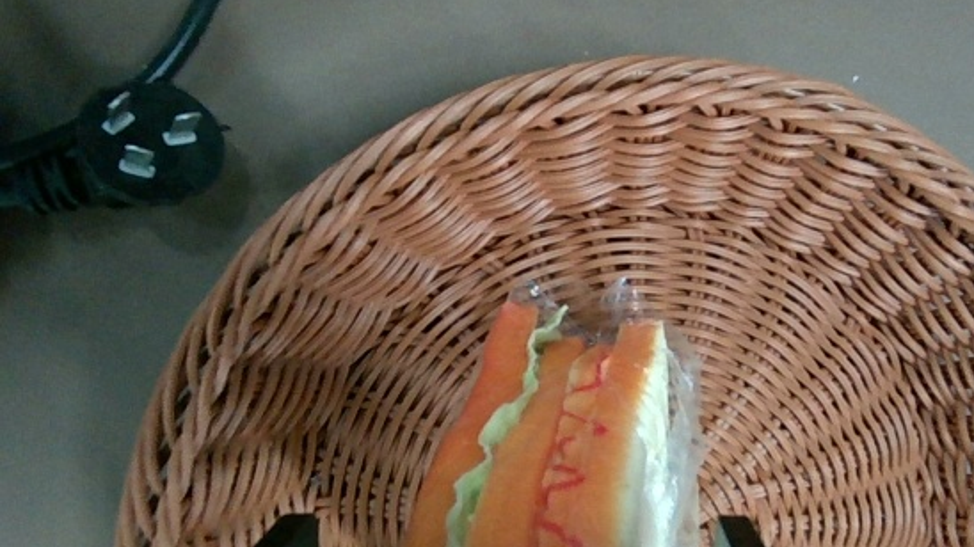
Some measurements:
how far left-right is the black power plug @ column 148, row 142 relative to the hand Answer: My estimate is 11.1 centimeters left.
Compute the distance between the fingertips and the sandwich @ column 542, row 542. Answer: approx 3.8 centimeters
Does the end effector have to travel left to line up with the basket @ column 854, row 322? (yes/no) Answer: no
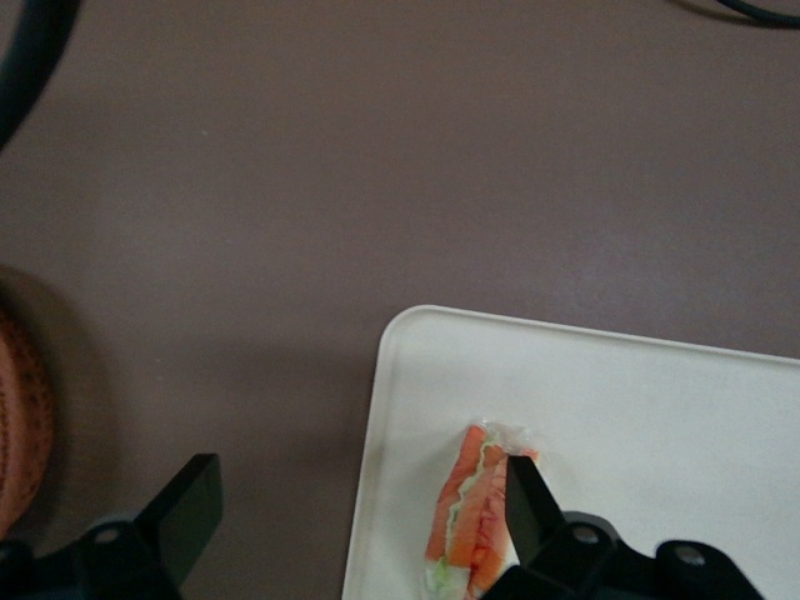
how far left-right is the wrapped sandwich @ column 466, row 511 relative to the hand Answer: My estimate is 4.9 centimeters right.
